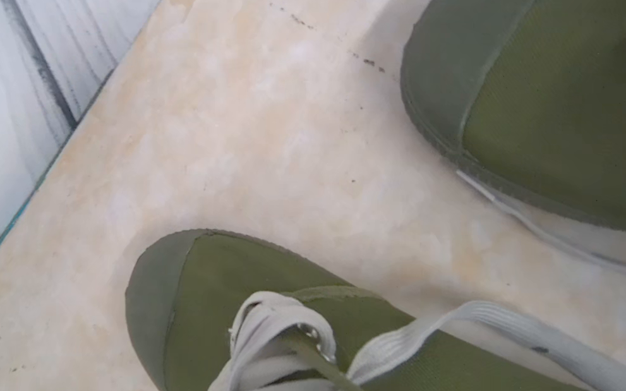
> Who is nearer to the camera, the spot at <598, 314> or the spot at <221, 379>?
spot at <221, 379>
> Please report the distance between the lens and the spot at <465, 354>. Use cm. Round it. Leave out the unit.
15
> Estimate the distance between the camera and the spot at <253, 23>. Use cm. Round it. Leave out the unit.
26
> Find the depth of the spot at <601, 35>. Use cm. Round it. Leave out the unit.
18
